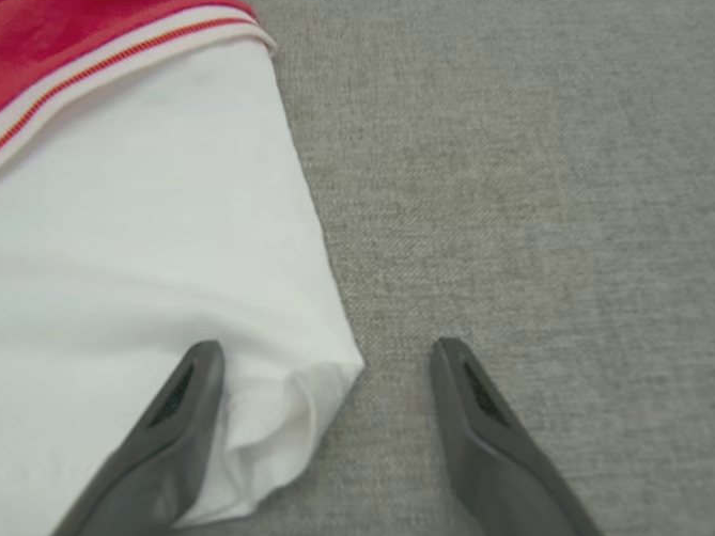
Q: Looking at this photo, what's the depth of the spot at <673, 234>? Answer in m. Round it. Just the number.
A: 0.12
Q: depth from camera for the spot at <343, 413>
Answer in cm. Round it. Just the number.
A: 9
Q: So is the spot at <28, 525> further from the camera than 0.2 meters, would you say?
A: Nope.
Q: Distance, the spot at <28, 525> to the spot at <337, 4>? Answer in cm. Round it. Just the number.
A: 16
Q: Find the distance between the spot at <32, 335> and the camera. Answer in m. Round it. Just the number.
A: 0.10
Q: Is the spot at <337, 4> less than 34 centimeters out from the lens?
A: Yep.
